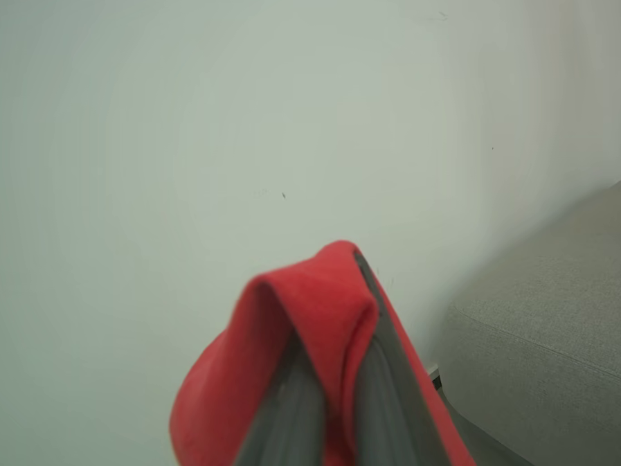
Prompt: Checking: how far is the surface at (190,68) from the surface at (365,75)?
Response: About 0.297 meters.

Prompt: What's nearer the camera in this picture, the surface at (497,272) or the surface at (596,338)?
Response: The surface at (596,338).

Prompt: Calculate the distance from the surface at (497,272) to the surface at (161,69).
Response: About 0.678 meters.

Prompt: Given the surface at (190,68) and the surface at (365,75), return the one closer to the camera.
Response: The surface at (190,68).

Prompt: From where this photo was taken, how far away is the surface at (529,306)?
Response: About 0.515 meters.

